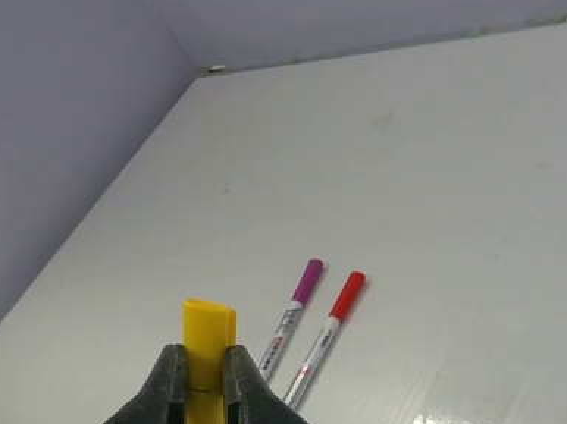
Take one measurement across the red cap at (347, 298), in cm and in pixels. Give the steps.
Physical size: about 4.0 cm
Endpoints: (337, 319), (360, 273)
Size in pixels = sqrt((360 - 337)^2 + (319 - 273)^2) = 51 px
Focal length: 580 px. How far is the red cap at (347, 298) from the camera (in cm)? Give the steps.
Distance from the camera = focal length * physical size / size in pixels = 580 * 4.0 / 51 = 45.5 cm
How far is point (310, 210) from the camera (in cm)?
52.6
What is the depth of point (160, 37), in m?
0.843
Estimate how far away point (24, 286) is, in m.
0.770
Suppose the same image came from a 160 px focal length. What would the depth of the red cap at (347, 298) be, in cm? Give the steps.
Distance from the camera = focal length * physical size / size in pixels = 160 * 4.0 / 51 = 12.5 cm
